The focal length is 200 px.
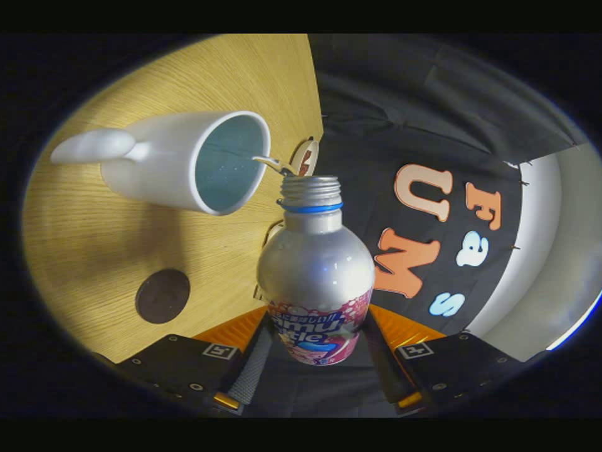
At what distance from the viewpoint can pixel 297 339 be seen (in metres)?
0.107

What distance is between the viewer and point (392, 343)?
79 mm

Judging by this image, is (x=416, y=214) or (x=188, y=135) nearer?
(x=188, y=135)

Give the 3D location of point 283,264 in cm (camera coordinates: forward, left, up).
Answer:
(9.4, 0.8, -2.1)

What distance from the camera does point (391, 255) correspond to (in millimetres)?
684

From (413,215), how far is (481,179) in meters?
0.427

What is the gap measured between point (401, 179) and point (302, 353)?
28.60 inches

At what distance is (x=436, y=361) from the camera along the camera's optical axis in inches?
1.97

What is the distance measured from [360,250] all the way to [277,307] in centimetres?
5.6

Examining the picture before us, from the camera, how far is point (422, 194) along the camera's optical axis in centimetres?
65.2

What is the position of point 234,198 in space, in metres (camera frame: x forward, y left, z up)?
(0.151, 0.052, 0.025)

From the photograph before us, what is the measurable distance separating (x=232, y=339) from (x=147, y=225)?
0.151 m

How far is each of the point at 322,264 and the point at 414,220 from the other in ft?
2.310

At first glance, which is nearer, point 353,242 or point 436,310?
point 353,242

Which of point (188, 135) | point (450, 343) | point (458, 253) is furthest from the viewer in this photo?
point (458, 253)

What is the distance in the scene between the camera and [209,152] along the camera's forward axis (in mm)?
150

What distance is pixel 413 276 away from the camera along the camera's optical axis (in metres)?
0.673

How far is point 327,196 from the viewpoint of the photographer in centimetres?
9.2

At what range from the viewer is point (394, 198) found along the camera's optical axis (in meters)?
0.673

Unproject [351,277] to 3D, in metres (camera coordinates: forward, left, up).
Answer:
(0.092, -0.024, -0.028)

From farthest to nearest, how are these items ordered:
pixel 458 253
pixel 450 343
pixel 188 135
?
pixel 458 253, pixel 188 135, pixel 450 343

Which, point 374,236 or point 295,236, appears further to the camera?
point 374,236

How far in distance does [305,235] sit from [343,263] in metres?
0.024
